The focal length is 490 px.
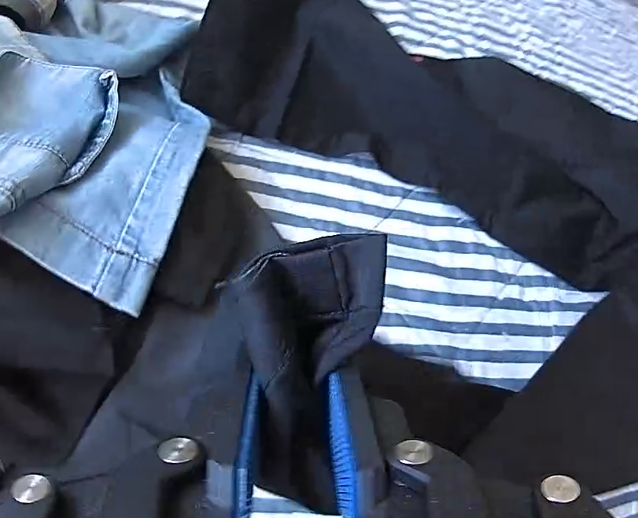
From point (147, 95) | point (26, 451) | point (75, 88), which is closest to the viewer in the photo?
point (26, 451)

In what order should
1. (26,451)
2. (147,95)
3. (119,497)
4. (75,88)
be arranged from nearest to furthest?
1. (119,497)
2. (26,451)
3. (75,88)
4. (147,95)

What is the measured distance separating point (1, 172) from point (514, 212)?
388 millimetres

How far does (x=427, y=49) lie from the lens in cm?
50.5

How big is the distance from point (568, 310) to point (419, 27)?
1.152ft

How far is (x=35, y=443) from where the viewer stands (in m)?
0.202

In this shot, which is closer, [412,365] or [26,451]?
[26,451]

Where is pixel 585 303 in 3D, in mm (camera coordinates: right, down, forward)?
(245, 43, 404)

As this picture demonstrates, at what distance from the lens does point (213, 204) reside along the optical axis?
296 mm

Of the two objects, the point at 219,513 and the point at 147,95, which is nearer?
the point at 219,513

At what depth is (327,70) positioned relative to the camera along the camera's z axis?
0.394 metres

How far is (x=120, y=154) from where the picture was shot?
268 mm

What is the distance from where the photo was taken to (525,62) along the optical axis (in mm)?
549

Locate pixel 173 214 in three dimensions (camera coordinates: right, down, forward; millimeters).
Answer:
(-82, -25, 268)

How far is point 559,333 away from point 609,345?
0.051 metres

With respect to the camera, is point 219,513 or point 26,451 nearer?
point 219,513

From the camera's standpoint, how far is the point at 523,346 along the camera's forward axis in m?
0.370

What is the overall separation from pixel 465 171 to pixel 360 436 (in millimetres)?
361

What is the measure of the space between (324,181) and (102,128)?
0.177 m

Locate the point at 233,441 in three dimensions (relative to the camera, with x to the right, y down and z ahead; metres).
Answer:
(-0.014, 0.031, 0.077)

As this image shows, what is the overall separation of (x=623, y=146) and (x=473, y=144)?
0.208 m

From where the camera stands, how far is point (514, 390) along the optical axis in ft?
1.152

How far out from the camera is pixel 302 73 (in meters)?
0.389
